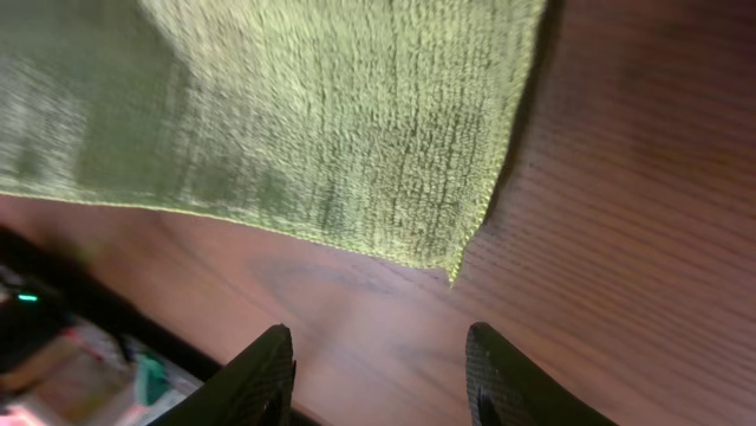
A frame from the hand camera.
Which direction, up or down in its own view, must the hand go to point right at the green cloth @ (302,117)?

up

Is the green cloth @ (302,117) leftwards compared to the claw?

Yes

How far is it, along the gripper's heading, from the fingertips to the green cloth @ (302,117) in centimetres?

8.7

